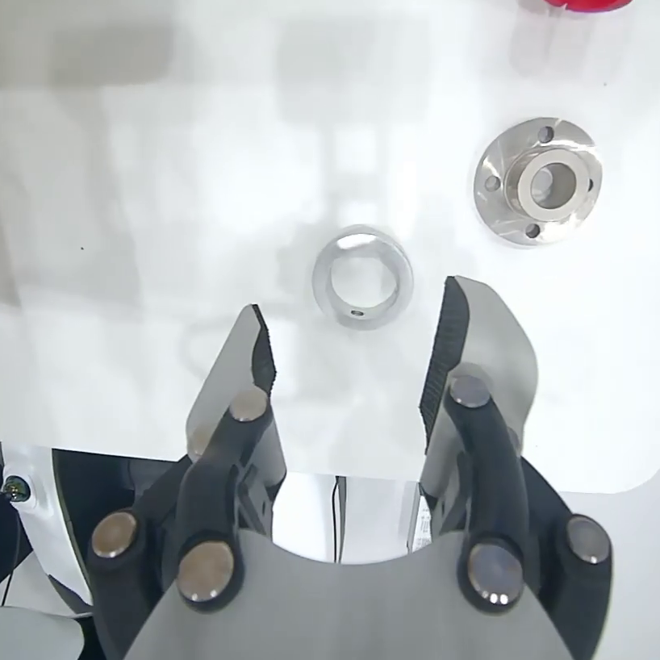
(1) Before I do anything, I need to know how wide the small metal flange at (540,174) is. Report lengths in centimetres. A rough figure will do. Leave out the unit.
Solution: 6
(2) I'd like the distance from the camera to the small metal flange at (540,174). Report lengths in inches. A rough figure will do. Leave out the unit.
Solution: 7
